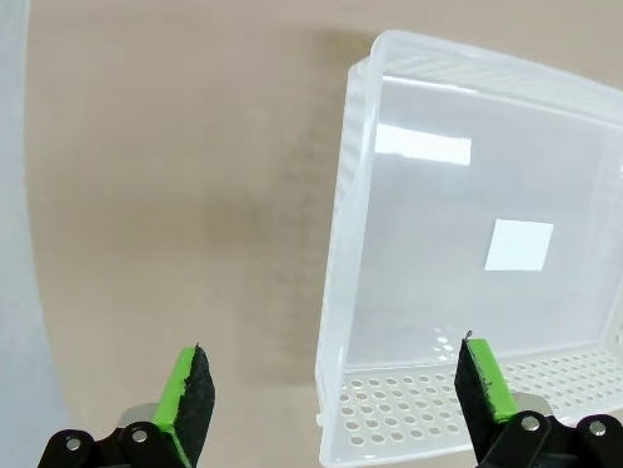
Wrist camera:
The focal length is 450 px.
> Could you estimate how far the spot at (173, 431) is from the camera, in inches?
4.7
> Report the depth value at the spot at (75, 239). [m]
0.234
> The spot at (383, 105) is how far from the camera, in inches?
9.5
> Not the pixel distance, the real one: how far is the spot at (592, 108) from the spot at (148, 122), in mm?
264
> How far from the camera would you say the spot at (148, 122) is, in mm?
222
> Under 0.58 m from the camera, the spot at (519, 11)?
yes
